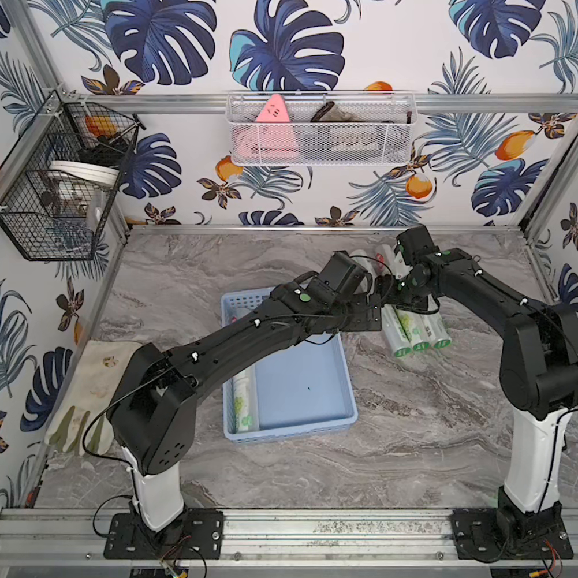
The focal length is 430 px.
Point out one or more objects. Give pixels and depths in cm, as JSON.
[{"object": "pink triangular item", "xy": [268, 139], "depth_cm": 88.7}, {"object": "white bowl in basket", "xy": [83, 175], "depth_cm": 80.2}, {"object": "brown item in basket", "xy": [329, 113], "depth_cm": 92.3}, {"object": "aluminium front rail", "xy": [255, 536], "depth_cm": 77.1}]
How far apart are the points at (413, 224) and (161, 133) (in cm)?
73.7
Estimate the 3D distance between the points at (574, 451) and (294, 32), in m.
1.004
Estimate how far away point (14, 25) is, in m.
0.812
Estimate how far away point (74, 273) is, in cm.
103.7
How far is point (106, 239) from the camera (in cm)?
120.6
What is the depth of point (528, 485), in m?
0.628
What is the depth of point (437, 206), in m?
1.229
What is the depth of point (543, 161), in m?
1.109
